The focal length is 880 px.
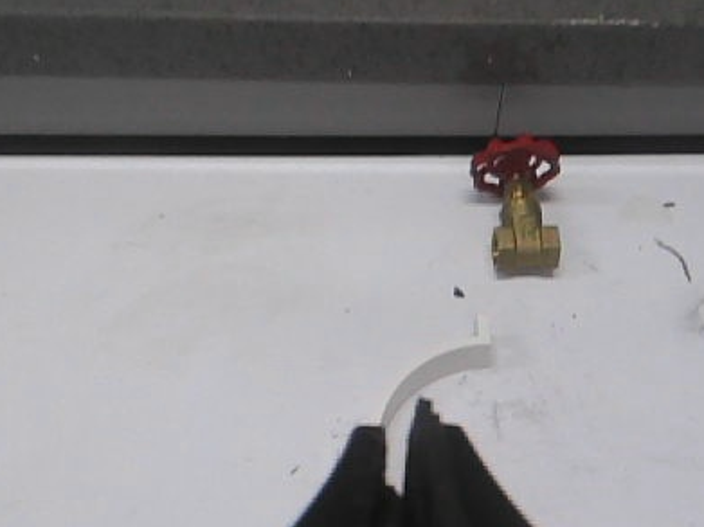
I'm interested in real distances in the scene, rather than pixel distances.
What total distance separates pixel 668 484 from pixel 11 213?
1.208 feet

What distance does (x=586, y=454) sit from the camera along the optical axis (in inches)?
15.49

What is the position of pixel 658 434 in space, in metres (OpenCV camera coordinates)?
(0.142, 0.079, 0.400)

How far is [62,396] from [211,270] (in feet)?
0.325

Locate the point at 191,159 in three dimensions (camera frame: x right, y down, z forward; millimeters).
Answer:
(-94, -61, 532)

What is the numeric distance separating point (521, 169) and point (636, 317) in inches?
3.99

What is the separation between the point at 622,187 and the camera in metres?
0.515

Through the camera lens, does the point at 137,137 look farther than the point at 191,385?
Yes

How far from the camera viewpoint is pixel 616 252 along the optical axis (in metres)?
0.478

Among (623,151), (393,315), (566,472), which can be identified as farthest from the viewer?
(623,151)

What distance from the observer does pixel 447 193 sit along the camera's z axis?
20.17 inches

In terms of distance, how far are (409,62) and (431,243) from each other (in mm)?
100

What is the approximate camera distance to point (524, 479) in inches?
15.15

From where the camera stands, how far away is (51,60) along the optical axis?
0.490 m

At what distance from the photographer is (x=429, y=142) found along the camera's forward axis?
53.9 centimetres

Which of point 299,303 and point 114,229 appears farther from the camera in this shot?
point 114,229

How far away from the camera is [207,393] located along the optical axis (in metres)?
0.418

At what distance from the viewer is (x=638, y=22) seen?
46.7 centimetres

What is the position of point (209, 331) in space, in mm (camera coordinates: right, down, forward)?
(-70, 34, 443)

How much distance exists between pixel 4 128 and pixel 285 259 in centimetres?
18.8

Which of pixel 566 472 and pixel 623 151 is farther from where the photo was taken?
pixel 623 151

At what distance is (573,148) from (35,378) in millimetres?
330

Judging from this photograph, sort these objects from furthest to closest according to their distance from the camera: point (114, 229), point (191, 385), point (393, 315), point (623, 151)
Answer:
point (623, 151) > point (114, 229) > point (393, 315) > point (191, 385)
